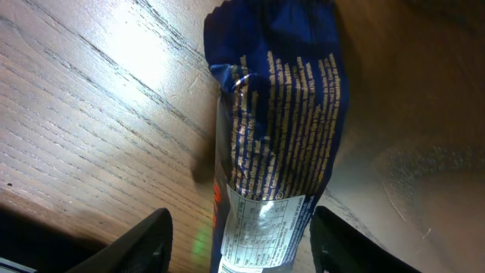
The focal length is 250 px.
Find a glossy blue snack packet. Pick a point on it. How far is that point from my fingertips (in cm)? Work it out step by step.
Where the fingertips would meet: at (239, 225), depth: about 9.5 cm
Glossy blue snack packet: at (273, 57), depth: about 5.2 cm
Forward = object depth - fingertip depth = 5.2 - 9.5 = -4.3 cm
Right of the fingertips: about 0.7 cm
Down from the fingertips: about -5.1 cm
Total distance = sqrt(forward^2 + right^2 + down^2) = sqrt((-4.3)^2 + 0.7^2 + (-5.1)^2) = 6.7 cm
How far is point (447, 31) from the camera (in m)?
0.066
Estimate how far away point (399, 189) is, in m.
0.103
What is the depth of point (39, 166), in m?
0.112
